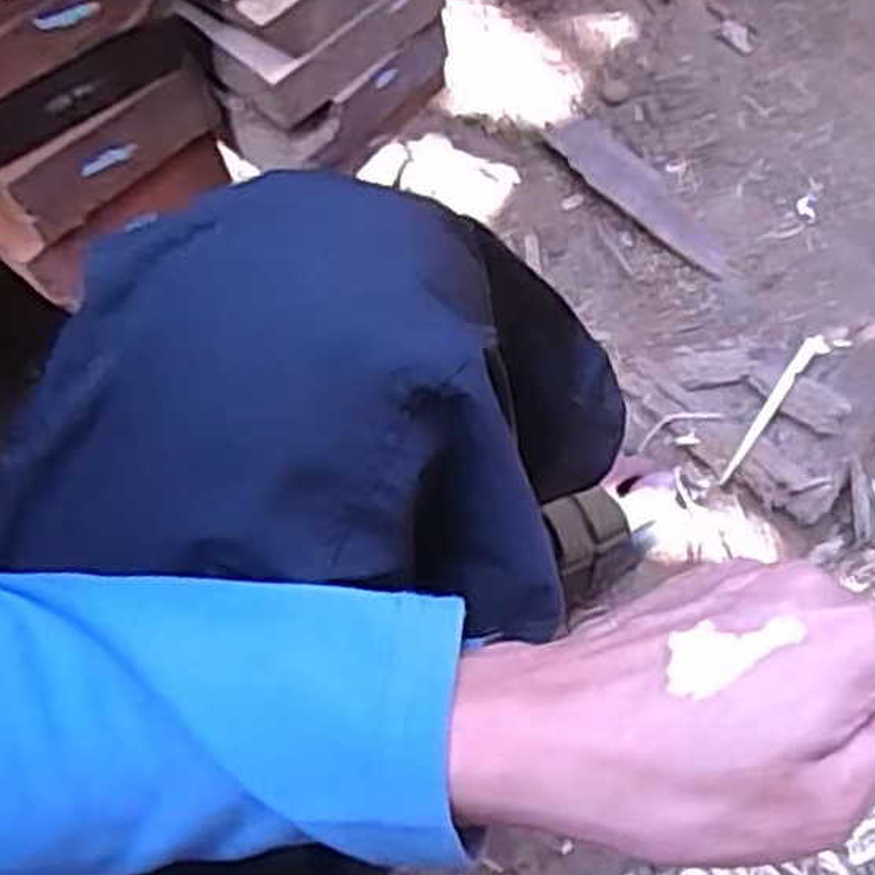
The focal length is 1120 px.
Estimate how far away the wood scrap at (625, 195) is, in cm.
93.5
